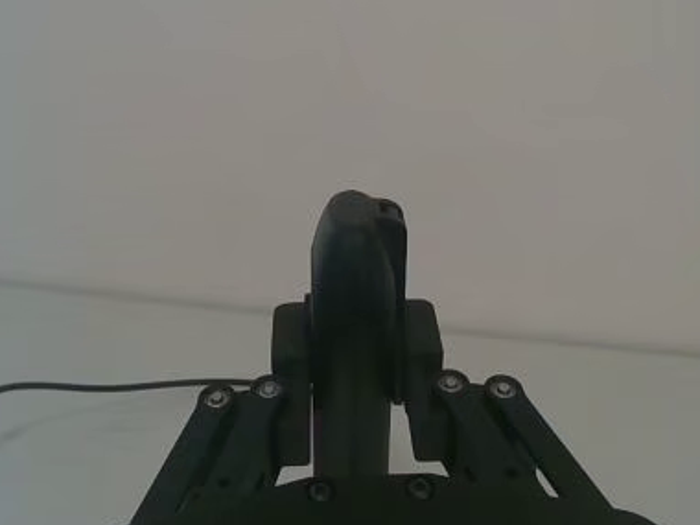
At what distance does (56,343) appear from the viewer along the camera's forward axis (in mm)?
623

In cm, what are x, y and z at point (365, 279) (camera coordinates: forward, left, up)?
(15.4, -0.3, -0.3)

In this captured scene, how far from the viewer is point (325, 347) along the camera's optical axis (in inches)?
6.22

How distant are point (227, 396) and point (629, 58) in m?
0.416

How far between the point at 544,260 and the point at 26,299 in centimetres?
49.7

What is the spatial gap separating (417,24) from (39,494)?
0.399 metres

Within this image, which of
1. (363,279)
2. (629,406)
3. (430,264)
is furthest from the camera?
(430,264)

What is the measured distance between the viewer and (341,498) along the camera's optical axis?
11.5cm

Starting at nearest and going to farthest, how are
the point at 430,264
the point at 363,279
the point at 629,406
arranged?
the point at 363,279 → the point at 629,406 → the point at 430,264

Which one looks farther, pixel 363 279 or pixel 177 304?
pixel 177 304

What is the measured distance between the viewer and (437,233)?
581mm

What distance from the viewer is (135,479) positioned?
1.477 ft

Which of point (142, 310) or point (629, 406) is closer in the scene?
point (629, 406)

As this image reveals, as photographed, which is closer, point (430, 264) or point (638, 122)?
point (638, 122)

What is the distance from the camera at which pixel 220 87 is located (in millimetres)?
597

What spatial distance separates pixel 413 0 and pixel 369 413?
0.411 metres

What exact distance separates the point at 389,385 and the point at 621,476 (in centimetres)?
31.0

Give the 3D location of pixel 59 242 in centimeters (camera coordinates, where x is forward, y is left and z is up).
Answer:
(75.9, 30.8, 2.2)

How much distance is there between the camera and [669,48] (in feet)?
1.506

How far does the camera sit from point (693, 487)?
41.1 cm

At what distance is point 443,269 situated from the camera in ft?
1.950

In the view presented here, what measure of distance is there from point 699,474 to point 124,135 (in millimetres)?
527

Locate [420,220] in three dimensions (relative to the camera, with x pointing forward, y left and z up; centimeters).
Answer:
(58.1, -5.6, 3.5)
